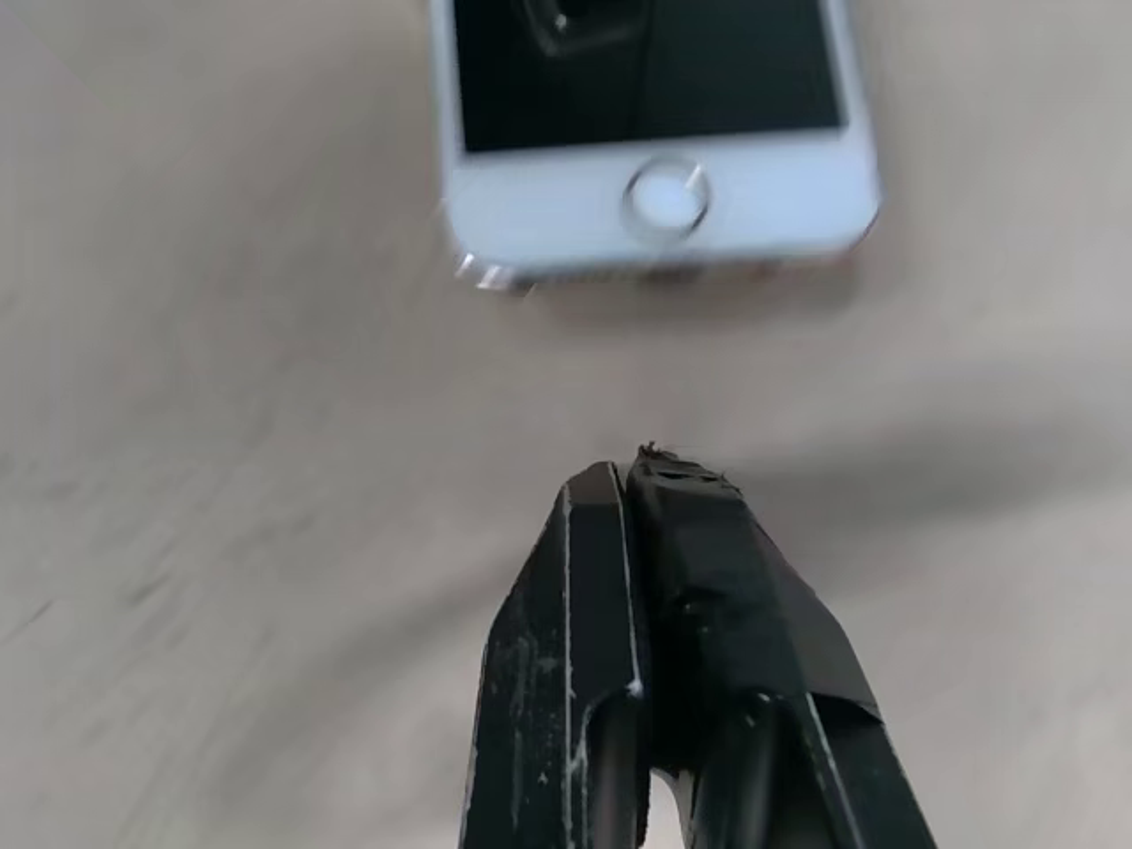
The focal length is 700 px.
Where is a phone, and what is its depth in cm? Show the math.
Position in the image: (720, 160)
Edges: (441, 136), (871, 136)
Span in the image = 871 - 441 = 430 px
True span ≈ 6.2 cm
Depth = focal length * true span / span in the image = 700 * 6.2 / 430 = 10.1 cm
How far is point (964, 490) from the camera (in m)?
0.10
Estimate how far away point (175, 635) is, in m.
0.10
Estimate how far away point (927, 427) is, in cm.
10.6
